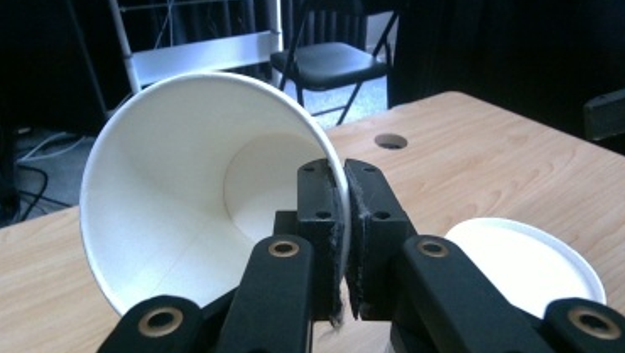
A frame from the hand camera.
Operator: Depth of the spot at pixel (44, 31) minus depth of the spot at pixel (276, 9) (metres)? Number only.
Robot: -0.39
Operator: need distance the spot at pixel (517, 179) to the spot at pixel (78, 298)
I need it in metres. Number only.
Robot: 0.51
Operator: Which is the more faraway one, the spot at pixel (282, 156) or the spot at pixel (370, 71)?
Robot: spot at pixel (370, 71)
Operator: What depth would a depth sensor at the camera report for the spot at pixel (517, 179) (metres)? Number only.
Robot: 0.48
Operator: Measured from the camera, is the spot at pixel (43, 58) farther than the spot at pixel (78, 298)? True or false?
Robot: true
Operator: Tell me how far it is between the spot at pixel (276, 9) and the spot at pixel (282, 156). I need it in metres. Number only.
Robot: 1.73
